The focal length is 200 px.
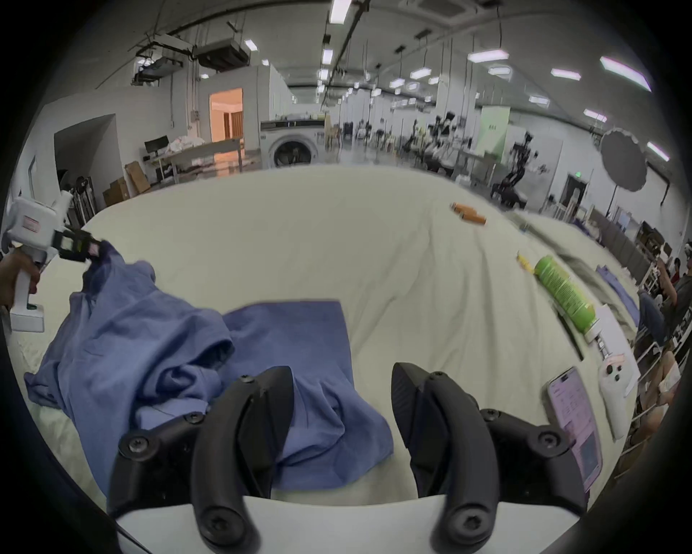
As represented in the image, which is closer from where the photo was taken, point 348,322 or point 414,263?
point 348,322

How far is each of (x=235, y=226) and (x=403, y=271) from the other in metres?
0.310

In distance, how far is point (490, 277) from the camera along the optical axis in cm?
26.1

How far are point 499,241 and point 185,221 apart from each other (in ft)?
2.340

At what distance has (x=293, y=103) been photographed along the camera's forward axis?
5.351 m

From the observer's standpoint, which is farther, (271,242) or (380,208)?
(380,208)

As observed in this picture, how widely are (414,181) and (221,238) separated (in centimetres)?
66.6

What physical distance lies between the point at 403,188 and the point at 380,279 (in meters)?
0.459

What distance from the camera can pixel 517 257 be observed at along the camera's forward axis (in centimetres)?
31.5

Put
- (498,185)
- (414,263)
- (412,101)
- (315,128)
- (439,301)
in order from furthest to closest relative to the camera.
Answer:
1. (412,101)
2. (498,185)
3. (315,128)
4. (414,263)
5. (439,301)

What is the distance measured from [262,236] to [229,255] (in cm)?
6.7

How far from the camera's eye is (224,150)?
1457 millimetres

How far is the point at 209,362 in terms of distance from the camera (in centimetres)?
12.2

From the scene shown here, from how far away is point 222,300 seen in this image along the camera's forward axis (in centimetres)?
20.9

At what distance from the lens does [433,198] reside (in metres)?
0.533

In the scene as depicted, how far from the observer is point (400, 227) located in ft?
1.189

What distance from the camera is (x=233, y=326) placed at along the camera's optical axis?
17.9 centimetres

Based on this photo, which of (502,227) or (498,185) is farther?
(498,185)

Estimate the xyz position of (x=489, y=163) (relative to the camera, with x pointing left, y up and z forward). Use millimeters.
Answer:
(-3213, 2540, 3382)

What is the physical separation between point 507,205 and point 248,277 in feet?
13.578

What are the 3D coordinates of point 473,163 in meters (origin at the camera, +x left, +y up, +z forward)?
(-3.419, 3.047, 4.259)

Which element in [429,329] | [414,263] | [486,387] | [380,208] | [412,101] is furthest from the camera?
[412,101]

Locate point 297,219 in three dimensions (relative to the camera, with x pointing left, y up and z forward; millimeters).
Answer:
(91, 109, 367)
